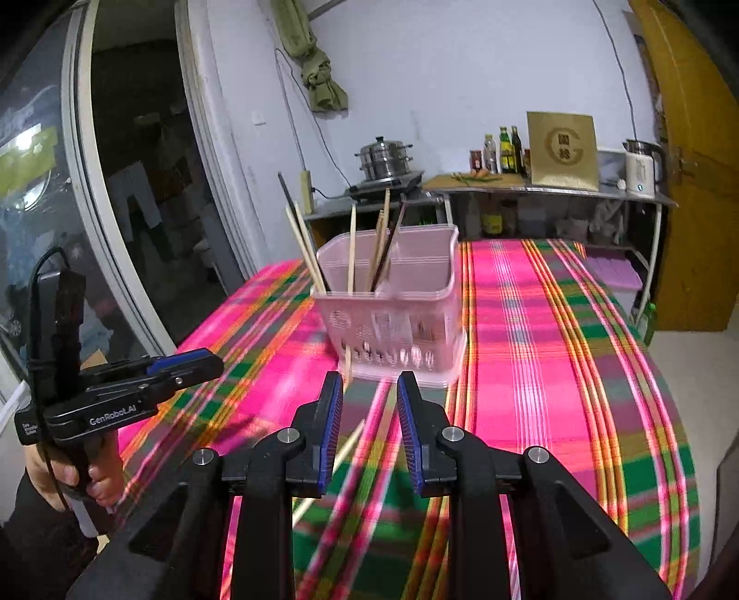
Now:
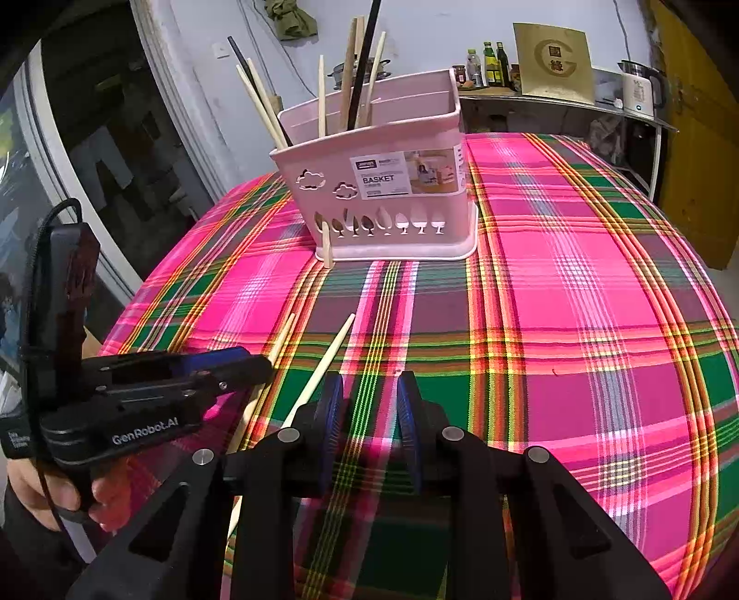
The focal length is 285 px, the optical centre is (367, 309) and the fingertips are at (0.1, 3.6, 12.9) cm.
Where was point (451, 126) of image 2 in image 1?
[444, 303]
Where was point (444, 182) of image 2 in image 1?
[435, 336]
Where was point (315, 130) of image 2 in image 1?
[345, 273]
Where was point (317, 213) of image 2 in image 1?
[342, 339]
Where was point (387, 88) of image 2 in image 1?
[405, 240]
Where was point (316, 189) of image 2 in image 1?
[344, 327]
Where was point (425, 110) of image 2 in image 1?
[429, 282]
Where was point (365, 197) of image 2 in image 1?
[379, 338]
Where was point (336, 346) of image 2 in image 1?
[350, 444]
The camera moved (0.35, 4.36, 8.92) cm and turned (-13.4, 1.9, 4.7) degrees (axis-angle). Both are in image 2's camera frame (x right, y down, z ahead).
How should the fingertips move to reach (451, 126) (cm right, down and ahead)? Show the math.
Same point in image 1: (444, 303)
Lens distortion: too large to triangulate
Estimated depth ≈ 14.2 cm
Right of the camera ≈ 5.1 cm
Down from the camera ≈ -11.2 cm
From the fingertips = (right, down, depth) - fingertips = (5.1, -11.2, 14.2) - (0.1, 3.6, 12.9) = (5.0, -14.8, 1.3) cm
Is that point where the fingertips would close? no
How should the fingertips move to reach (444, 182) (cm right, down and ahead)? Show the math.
Same point in image 1: (435, 336)
Lens distortion: too large to triangulate
Estimated depth ≈ 17.1 cm
Right of the camera ≈ 5.1 cm
Down from the camera ≈ -8.4 cm
From the fingertips = (right, down, depth) - fingertips = (5.1, -8.4, 17.1) - (0.1, 3.6, 12.9) = (5.0, -12.0, 4.2) cm
Is that point where the fingertips would close? no
